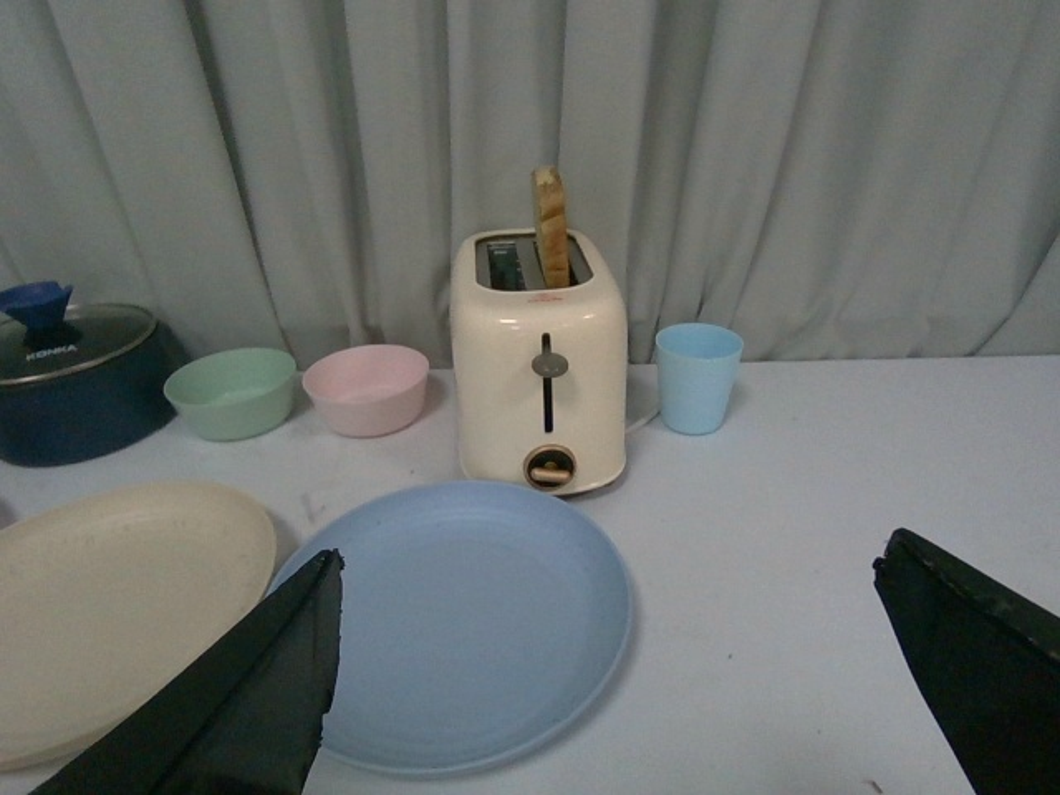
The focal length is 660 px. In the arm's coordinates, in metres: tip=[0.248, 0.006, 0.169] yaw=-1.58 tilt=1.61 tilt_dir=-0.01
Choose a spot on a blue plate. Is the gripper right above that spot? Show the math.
Blue plate: at (487, 597)
Going straight down, the gripper lands: below the image
Error right in the image ≈ -0.046 m
Error up in the image ≈ 0.256 m
Image right, in the arm's axes = (cos(yaw), sin(yaw)) = (cos(-1.58), sin(-1.58)) = (-0.009, -1.000)
Image up, in the arm's axes = (-sin(yaw), cos(yaw)) = (1.000, -0.009)
Move = error right × image right + error up × image up = -0.046 × (-0.009, -1.000) + 0.256 × (1.000, -0.009) = (0.256, 0.044) m
New position = tip + move = (0.248, 0.006) + (0.256, 0.044) = (0.504, 0.050) m
Length of the move = √(0.256² + 0.044²) = 0.260 m
Lined up (within 0.02 m)? 0.260 ≥ 0.02, so no
